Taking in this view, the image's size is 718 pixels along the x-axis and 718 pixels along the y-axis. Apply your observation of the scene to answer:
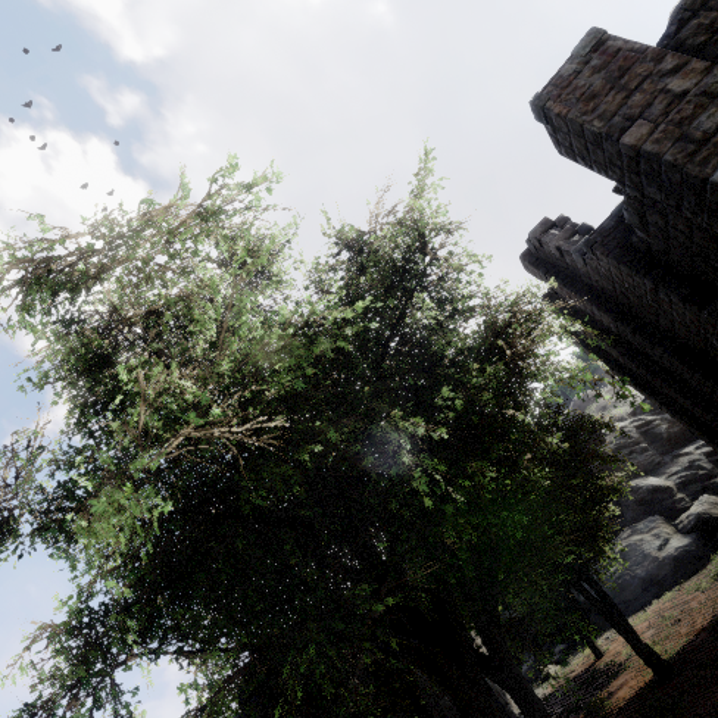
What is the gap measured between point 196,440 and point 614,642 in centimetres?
2678

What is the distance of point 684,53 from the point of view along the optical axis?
7547 mm

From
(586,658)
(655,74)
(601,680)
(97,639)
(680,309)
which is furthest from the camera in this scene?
(586,658)

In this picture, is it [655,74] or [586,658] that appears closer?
[655,74]

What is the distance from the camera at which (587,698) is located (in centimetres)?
1811

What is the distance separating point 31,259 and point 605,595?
20121 mm

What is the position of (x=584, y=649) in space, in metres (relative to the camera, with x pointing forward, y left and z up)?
(26.00, -12.32, -16.19)

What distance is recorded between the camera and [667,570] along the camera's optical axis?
26499 mm

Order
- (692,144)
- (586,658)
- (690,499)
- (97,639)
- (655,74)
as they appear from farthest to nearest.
(690,499), (586,658), (655,74), (692,144), (97,639)

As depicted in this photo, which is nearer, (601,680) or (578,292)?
(578,292)

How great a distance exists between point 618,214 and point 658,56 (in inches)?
201

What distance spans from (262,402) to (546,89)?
23.2 feet

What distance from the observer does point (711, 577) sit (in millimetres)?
21910

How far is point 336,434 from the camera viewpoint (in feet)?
17.5

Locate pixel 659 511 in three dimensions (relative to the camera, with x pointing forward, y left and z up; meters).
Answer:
(30.75, -18.75, -9.79)

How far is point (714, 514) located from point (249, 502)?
1241 inches

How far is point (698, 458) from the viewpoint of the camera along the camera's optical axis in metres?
32.4

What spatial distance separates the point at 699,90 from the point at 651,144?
0.82 m

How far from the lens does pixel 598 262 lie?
1280 centimetres

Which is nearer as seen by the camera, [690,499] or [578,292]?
[578,292]

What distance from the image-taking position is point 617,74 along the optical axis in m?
7.70

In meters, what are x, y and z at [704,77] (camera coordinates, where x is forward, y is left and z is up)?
(7.02, -4.55, 3.72)

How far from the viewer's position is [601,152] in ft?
26.4
